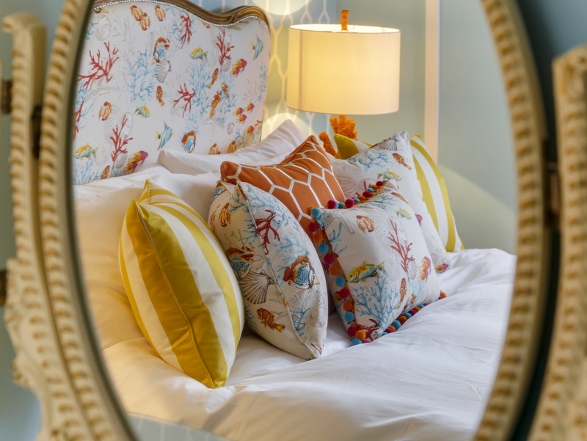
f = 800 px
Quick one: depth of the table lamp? around 2.66 m
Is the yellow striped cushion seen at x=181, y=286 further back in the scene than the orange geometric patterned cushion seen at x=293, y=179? no
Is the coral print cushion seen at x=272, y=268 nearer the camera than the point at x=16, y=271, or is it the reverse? the point at x=16, y=271
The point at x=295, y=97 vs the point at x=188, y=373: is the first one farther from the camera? yes
